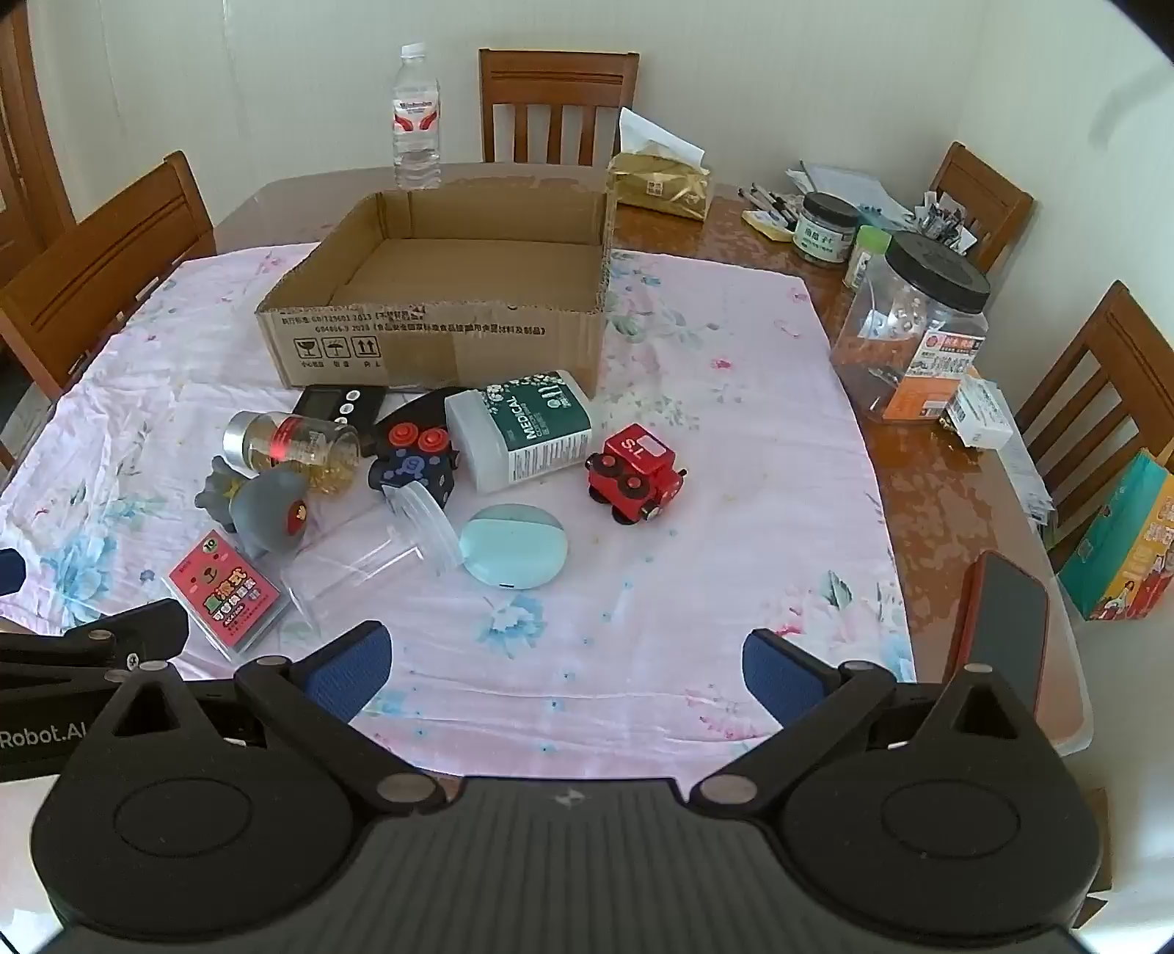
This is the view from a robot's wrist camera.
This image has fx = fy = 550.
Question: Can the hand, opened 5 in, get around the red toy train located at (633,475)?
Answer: yes

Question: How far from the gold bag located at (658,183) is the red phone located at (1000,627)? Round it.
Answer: 24 in

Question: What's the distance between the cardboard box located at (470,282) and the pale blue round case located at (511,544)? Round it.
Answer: 11 in

